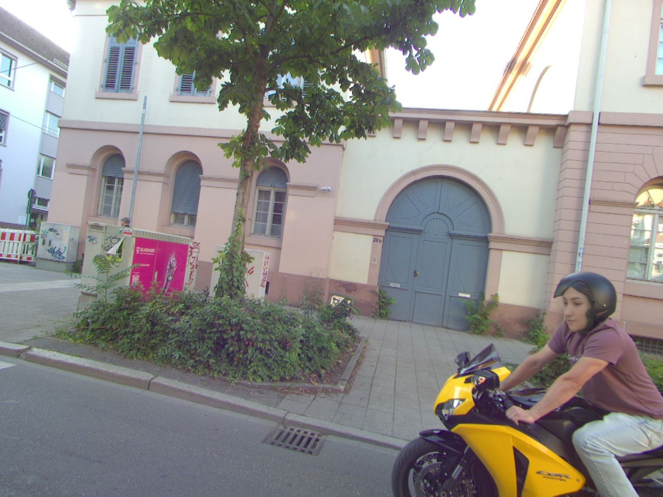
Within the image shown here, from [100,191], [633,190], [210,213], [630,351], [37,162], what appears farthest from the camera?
[37,162]

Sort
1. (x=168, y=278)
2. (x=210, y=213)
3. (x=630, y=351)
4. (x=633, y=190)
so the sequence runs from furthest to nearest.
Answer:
(x=210, y=213)
(x=633, y=190)
(x=168, y=278)
(x=630, y=351)

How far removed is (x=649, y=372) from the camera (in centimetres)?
232

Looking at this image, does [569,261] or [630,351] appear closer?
[630,351]

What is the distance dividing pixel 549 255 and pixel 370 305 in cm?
463

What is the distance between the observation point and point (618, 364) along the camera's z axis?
87.9 inches

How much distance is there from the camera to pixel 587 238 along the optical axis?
10.0 m

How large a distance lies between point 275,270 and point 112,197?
623 centimetres

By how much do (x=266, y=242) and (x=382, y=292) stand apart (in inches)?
139

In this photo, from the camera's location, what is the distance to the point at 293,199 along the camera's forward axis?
11285 mm

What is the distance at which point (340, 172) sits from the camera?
37.4ft

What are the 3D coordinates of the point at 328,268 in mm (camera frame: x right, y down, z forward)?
(-91, 525, 11273)

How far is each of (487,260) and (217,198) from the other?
7.62 metres

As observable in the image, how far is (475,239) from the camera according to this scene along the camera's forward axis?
1104 centimetres

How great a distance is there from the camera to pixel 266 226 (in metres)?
12.1

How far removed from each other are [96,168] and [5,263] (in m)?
4.63

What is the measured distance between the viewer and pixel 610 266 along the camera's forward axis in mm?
9941

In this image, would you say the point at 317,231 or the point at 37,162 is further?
the point at 37,162

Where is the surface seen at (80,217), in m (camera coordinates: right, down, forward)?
(-7.91, -0.95, 12.49)

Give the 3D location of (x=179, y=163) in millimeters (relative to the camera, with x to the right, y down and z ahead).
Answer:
(-4661, -2495, 12322)

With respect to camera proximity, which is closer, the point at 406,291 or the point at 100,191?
the point at 406,291

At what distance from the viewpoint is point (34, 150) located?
23585 mm

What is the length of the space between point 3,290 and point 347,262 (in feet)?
26.0
